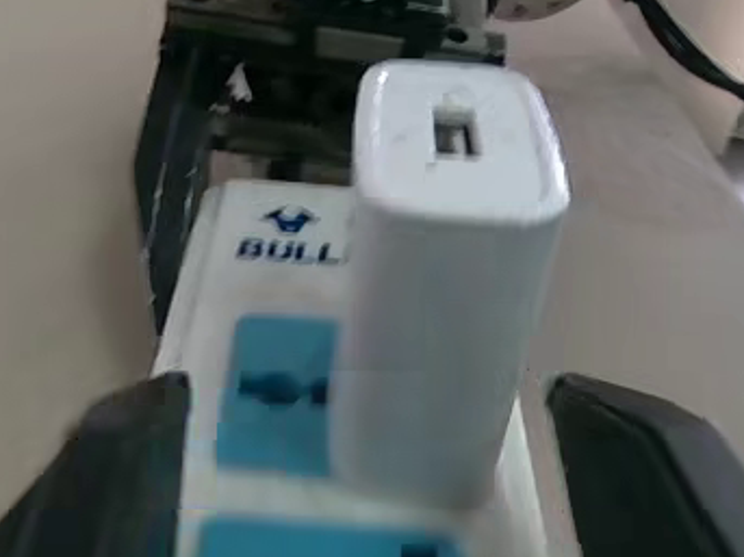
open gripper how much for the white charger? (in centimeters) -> Around 2.2cm across.
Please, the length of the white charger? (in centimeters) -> Approximately 5.9cm.
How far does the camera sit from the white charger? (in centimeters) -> Approximately 9.6cm.
